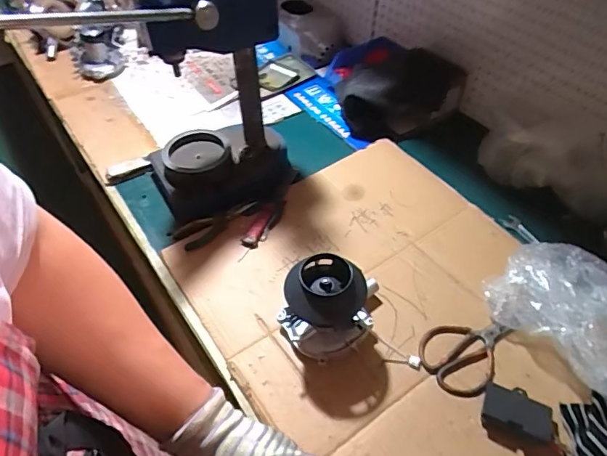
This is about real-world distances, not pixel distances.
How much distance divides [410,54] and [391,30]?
7.73 inches

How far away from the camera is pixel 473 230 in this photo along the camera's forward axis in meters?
0.823

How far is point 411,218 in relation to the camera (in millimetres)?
842

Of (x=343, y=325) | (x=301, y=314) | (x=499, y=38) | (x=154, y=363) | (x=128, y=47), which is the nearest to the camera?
(x=154, y=363)

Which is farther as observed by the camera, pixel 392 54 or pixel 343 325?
pixel 392 54

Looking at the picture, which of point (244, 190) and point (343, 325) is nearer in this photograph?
point (343, 325)

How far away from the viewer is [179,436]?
36.9 cm

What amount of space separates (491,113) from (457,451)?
0.675m

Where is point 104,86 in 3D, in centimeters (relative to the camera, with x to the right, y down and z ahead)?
(-50.0, -35.6, 116.3)

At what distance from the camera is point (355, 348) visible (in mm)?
661

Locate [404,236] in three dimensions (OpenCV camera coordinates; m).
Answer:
(0.177, 0.015, 0.817)

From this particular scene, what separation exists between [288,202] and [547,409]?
1.677 ft

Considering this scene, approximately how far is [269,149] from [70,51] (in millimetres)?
712

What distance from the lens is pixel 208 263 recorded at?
0.786 meters

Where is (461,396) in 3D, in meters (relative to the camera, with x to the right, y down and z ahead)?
(0.213, 0.227, 0.626)

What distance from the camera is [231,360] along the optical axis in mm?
665

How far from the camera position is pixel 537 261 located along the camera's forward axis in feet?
2.242

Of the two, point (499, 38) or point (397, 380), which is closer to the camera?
point (397, 380)

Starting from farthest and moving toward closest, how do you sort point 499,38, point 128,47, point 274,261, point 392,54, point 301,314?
point 128,47, point 392,54, point 499,38, point 274,261, point 301,314

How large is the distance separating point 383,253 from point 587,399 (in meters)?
0.351

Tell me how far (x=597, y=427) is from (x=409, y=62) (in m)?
0.715

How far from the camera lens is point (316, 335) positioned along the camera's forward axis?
65.8cm

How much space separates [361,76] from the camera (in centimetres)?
96.6
